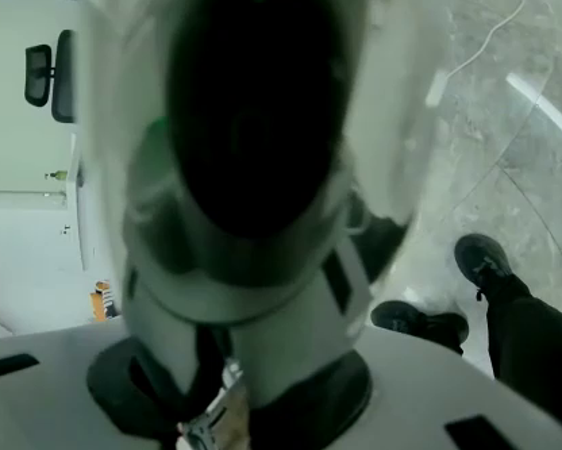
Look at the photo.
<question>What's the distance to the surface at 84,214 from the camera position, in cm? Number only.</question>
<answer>83.8</answer>
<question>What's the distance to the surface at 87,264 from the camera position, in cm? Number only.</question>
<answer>114.4</answer>
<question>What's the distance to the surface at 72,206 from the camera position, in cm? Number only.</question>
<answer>73.5</answer>
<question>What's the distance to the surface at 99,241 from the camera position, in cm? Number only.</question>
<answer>107.0</answer>
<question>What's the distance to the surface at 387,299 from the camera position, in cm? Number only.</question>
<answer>61.3</answer>
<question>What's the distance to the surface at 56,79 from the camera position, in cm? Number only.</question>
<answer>47.5</answer>
